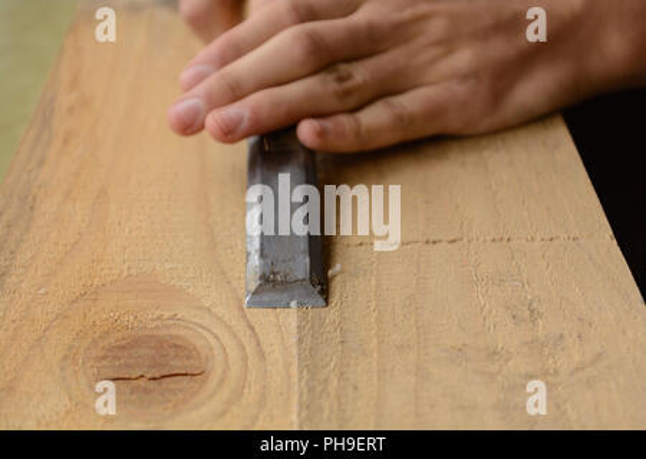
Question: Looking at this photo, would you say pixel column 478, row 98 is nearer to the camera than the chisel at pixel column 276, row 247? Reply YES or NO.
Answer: NO

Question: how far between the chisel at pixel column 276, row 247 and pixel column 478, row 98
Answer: 139 mm

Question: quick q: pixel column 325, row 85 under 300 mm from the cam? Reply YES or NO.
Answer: NO

